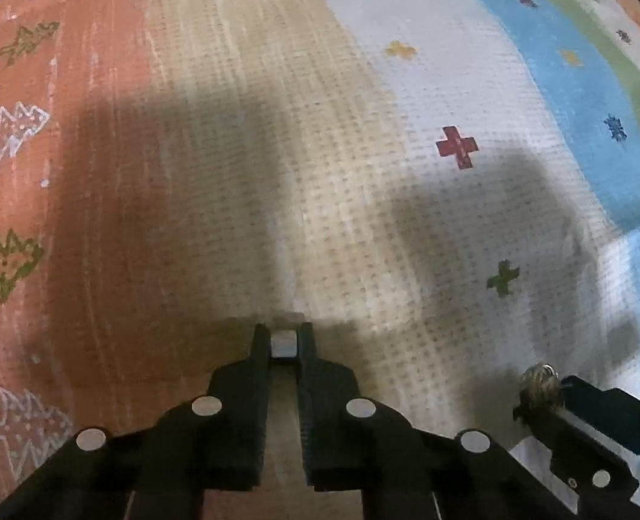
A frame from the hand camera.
1. At what distance from the camera does the small pale trinket at column 283, row 344 appear (mm)? Roughly is fine. Format: JSON
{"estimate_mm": 113}
2. Estimate how far from the lens pixel column 292, row 230 is. (in mm) Roughly is fine. Format: JSON
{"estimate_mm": 127}
3. How far into the scene is pixel column 154, row 265, counting from the camera (mm)? Roughly is fine. Format: JSON
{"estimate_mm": 117}
4. Tell me the distance from the viewpoint to pixel column 490, row 196. (in mm) Roughly is fine. Format: JSON
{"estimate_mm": 142}
5. pixel column 190, row 161 further from lens than pixel column 85, row 313
Format: JSON
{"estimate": true}
